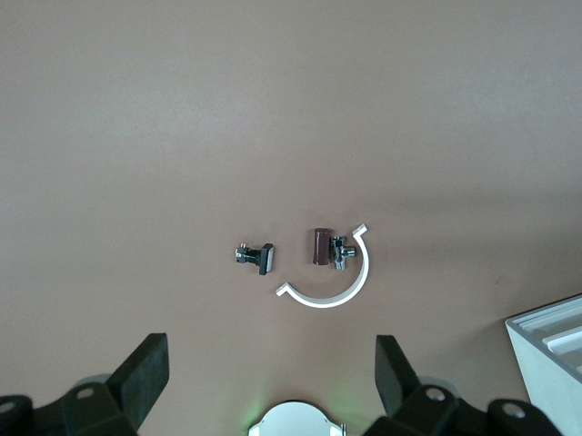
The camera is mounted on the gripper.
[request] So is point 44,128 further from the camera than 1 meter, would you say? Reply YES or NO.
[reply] NO
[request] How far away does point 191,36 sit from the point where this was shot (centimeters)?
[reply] 56.9 centimeters
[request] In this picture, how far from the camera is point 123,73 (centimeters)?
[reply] 58.4 centimeters
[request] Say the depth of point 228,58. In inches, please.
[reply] 22.6 inches
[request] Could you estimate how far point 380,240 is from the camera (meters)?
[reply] 0.628 meters
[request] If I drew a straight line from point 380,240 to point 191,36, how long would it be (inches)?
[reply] 18.4 inches
